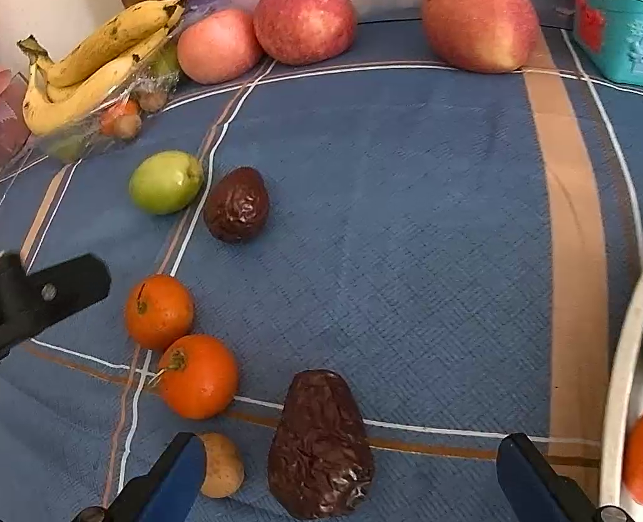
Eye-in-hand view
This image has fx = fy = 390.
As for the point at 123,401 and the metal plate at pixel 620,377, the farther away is the point at 123,401.
